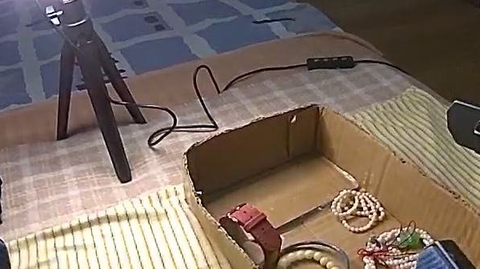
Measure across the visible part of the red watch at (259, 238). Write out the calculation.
Physical span ≈ 5.3 cm
Edges: (232, 209), (277, 257)
Apparent span = √((277 − 232)² + (257 − 209)²) = 66 px
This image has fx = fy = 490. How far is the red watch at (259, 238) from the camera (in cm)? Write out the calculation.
Depth = focal length × physical span / apparent span = 490 × 5.3 / 66 = 39.3 cm
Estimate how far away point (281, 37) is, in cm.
84.4
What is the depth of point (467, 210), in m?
0.359
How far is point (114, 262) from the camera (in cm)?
42.4
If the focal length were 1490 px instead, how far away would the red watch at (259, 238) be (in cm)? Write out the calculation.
Depth = focal length × physical span / apparent span = 1490 × 5.3 / 66 = 119.7 cm
